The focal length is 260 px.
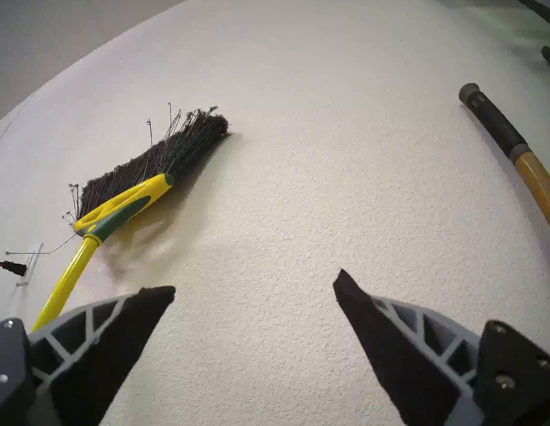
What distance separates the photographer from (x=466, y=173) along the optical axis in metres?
0.362

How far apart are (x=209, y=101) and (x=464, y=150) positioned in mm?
586

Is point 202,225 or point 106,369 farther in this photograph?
point 202,225

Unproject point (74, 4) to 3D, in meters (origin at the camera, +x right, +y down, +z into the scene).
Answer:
(-1.494, -1.616, 1.473)

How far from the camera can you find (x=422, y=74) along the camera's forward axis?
50.6 centimetres

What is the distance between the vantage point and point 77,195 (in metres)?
0.620

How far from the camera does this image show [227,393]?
0.936 ft

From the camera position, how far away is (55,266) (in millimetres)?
496

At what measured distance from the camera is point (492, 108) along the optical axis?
358mm

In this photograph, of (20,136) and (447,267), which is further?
(20,136)

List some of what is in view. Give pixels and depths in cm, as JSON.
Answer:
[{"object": "wall", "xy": [256, 279], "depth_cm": 36.0}]

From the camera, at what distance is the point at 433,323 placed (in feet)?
0.241

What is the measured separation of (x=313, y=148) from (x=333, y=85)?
0.195 metres

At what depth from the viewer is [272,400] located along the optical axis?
0.271 metres

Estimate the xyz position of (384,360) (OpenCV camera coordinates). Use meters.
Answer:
(0.035, 0.046, 0.077)

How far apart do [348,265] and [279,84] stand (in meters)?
0.482

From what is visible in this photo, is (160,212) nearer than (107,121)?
Yes

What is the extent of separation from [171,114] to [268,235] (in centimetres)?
52.1
